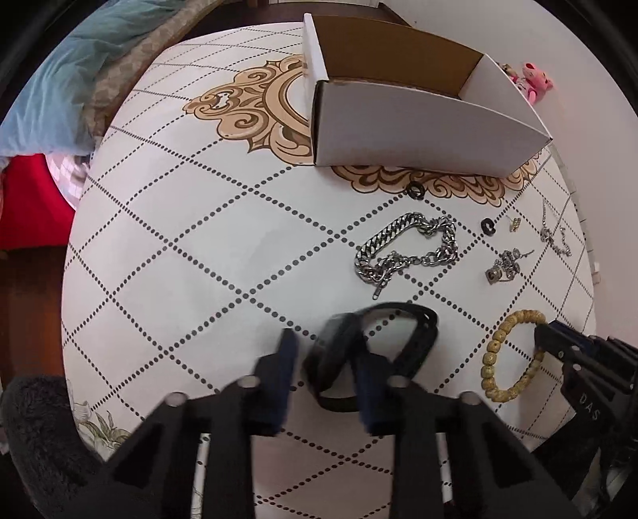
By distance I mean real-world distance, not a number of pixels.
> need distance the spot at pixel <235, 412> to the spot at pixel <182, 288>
9.4 cm
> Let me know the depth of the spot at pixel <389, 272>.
14.0 cm
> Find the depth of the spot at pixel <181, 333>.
12.4 cm
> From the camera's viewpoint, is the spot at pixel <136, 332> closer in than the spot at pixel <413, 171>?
Yes
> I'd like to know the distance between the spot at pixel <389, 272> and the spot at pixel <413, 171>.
8.1 cm
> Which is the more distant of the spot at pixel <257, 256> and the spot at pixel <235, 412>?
The spot at pixel <257, 256>
